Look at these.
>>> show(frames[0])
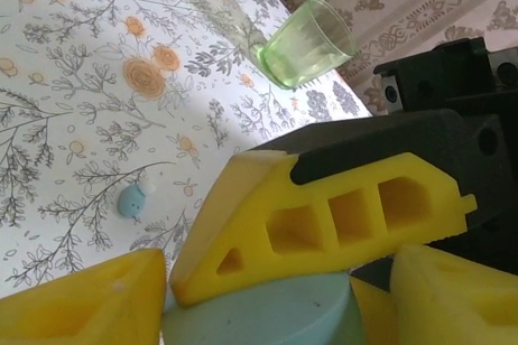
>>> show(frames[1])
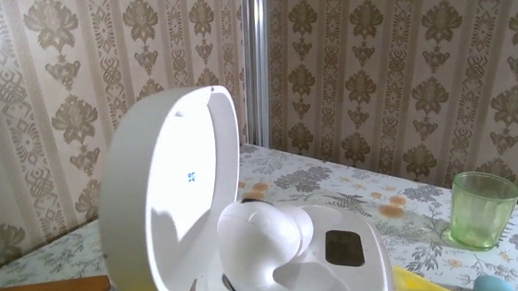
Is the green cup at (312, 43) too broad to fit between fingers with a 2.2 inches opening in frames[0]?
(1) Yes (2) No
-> (1)
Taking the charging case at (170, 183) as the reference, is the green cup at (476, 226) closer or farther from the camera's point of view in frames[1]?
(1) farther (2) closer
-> (1)
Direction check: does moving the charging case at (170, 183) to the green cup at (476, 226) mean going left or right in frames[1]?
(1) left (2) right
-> (2)
